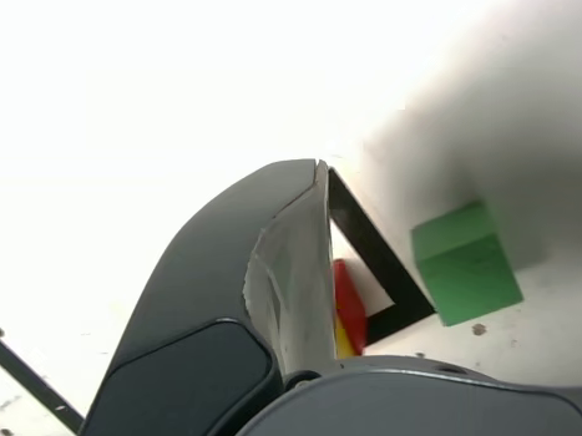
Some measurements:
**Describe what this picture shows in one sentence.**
A dark grey gripper is seen close up over a bright white surface, with a green block, black strips and partly hidden red and yellow objects nearby.

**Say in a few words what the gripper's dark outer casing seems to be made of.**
Smooth, hard plastic

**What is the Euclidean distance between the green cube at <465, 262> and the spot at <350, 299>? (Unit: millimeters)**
75mm

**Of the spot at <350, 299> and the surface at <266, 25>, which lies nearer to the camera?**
the surface at <266, 25>

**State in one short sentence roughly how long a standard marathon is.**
A standard marathon is about 42.2 kilometres long.

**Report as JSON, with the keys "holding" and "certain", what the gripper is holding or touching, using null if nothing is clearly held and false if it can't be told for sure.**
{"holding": null, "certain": false}

